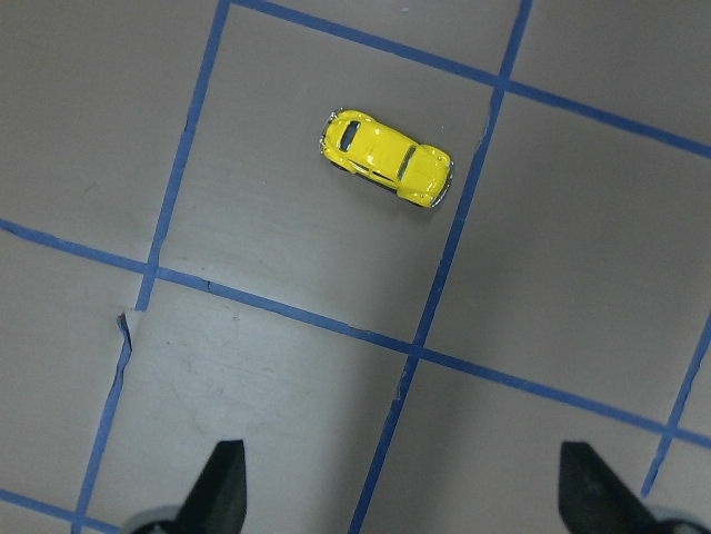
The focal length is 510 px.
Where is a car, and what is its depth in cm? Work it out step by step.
Pixel: (363, 147)
Edges: (324, 127), (447, 186)
Size in the image = sqrt((447 - 324)^2 + (186 - 127)^2) = 136 px
Actual size ≈ 11.4 cm
Distance = focal length * actual size / size in the image = 510 * 11.4 / 136 = 42.8 cm
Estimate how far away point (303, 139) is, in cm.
43.5
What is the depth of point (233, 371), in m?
0.452
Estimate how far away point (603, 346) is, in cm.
45.4
